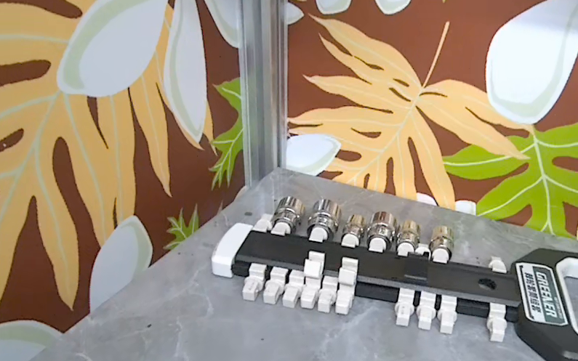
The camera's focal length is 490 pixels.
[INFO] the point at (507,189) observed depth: 489 millimetres
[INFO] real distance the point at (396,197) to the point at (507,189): 120 millimetres
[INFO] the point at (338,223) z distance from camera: 435 millimetres
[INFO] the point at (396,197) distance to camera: 520 millimetres
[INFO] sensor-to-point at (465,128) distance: 491 millimetres
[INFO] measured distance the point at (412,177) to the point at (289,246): 205 millimetres
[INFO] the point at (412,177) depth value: 539 millimetres
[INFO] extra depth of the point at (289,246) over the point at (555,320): 83 millimetres
